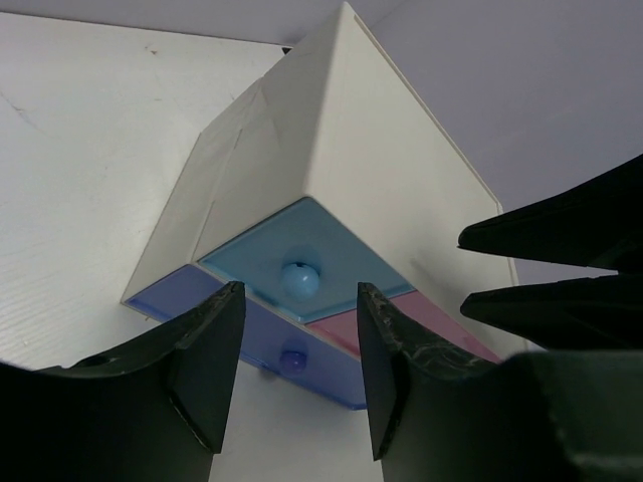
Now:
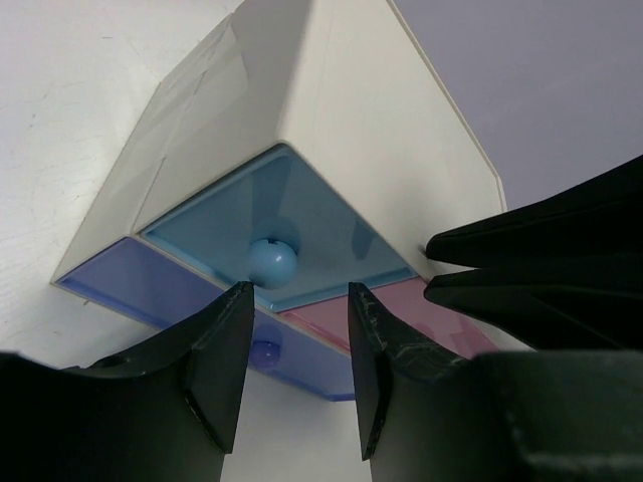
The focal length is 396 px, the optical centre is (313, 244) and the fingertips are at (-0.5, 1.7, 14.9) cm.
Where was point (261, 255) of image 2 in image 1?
[291, 276]
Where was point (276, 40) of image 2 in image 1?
[298, 109]
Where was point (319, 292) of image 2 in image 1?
[339, 305]
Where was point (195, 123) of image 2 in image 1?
[236, 173]
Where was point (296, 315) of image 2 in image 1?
[320, 326]
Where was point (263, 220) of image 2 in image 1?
[293, 249]
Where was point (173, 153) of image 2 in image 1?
[220, 198]
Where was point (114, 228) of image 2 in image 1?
[176, 257]
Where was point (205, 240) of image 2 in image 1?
[247, 265]
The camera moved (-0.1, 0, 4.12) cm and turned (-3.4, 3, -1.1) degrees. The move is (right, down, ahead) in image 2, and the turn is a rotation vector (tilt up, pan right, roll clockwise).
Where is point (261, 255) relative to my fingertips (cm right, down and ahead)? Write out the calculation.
Match in image 1: (291, 276)
Lens distortion: small
Corrected for the turn = (291, 276) rotated by (3.4, -3, 1.1) degrees = (270, 252)
Shift in x = 270 - 261 = 9 px, too small to triangulate
Depth ≈ 13.8 cm
Right of the camera = (x - centre x) × depth / focal length = (261 - 313) × 13.8 / 396 = -1.8 cm
Down from the camera = (y - centre y) × depth / focal length = (255 - 244) × 13.8 / 396 = 0.4 cm
Offset = (right, down, depth) - fingertips = (-1.8, 0.4, 13.8) - (-0.5, 1.7, 14.9) = (-1.3, -1.3, -1.1) cm
Would the fingertips close on that exact spot? maybe
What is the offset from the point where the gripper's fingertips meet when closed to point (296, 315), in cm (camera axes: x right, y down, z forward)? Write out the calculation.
Match in image 1: (320, 326)
Lens distortion: small
Corrected for the turn = (320, 326) rotated by (3.4, -3, 1.1) degrees = (298, 302)
Shift in y = 302 - 315 = -13 px
Pixels from centre = 302 - 244 = 58 px
Depth = (focal length × move down - pixels from centre × move ahead) / shift = (396 × 0 - 58 × 4.12) / (-13) = (0 - 238.96) / (-13) = -238.96 / (-13) = 18.4 cm
Right of the camera = (x - centre x) × depth / focal length = (296 - 313) × 18.4 / 396 = -0.8 cm
Down from the camera = (y - centre y) × depth / focal length = (315 - 244) × 18.4 / 396 = 3.3 cm
Offset = (right, down, depth) - fingertips = (-0.8, 3.3, 18.4) - (-0.5, 1.7, 14.9) = (-0.3, 1.6, 3.5) cm
Would the fingertips close on that exact spot? no
